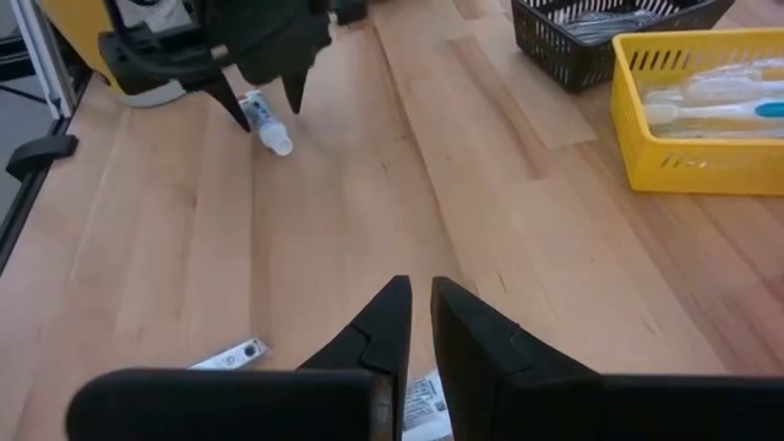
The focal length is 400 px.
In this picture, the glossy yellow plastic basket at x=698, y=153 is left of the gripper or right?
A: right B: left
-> A
